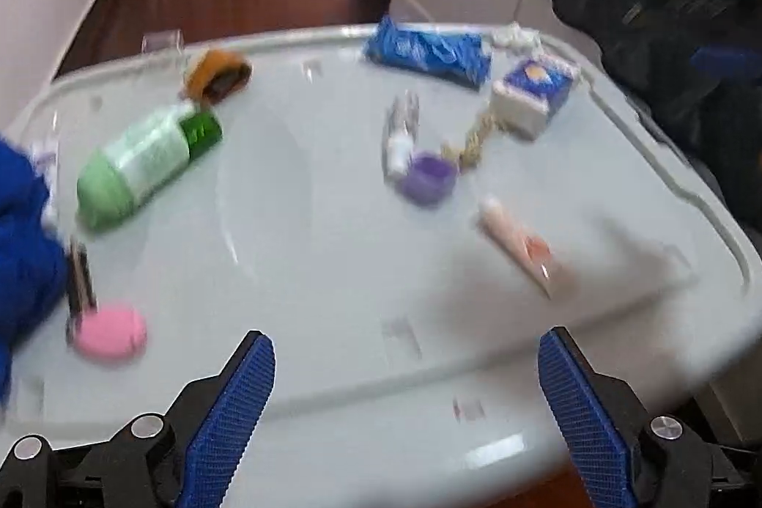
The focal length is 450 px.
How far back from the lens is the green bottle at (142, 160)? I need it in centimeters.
26.4 cm
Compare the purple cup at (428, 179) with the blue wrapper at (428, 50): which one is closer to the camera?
The purple cup
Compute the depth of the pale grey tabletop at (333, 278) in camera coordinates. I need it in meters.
0.265 m
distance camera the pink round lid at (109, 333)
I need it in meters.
0.205 m
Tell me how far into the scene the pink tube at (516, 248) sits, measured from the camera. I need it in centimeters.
28.8 cm
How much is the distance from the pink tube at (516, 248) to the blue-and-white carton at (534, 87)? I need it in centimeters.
17.2 cm
